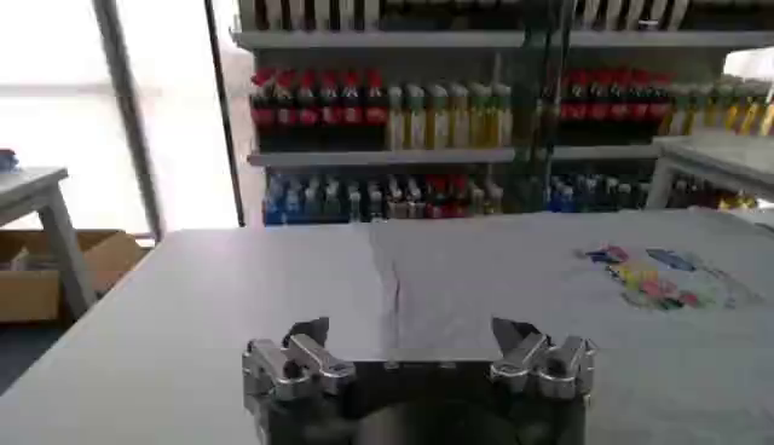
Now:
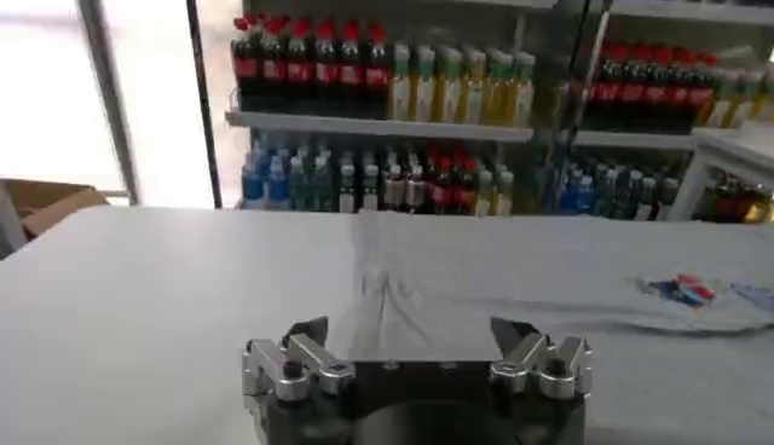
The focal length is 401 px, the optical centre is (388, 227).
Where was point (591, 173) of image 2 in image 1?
[573, 183]
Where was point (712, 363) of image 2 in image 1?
[619, 296]
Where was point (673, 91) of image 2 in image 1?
[634, 107]
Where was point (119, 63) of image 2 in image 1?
[145, 119]
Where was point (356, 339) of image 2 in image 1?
[379, 297]
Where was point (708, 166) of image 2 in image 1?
[671, 170]
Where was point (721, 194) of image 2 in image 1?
[691, 193]
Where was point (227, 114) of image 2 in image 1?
[248, 157]
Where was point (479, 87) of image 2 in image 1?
[464, 116]
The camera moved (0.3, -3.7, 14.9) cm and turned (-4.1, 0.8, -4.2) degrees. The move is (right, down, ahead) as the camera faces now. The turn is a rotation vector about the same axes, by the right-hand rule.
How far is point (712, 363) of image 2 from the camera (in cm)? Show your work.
In image 1: (619, 296)
Lens distortion: small
Corrected for the turn = (619, 296) rotated by (4.1, -0.8, 4.2) degrees = (605, 283)
Shift in x = 605 - 712 = -107 px
Pixels from centre = 605 - 388 = 217 px
Depth = (focal length * move right - pixels from centre * move ahead) / shift = (401 * 0.3 - 217 * 14.9) / (-107) = (120.3 - 3233.3) / (-107) = -3113 / (-107) = 29.1 cm
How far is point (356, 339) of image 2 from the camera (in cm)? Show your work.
In image 1: (379, 297)
Lens distortion: small
Corrected for the turn = (379, 297) rotated by (4.1, -0.8, 4.2) degrees = (370, 267)
Shift in y = 267 - 339 = -72 px
Pixels from centre = 267 - 227 = 40 px
Depth = (focal length * move down - pixels from centre * move ahead) / shift = (401 * (-3.7) - 40 * 14.9) / (-72) = (-1483.7 - 596) / (-72) = -2079.7 / (-72) = 28.9 cm
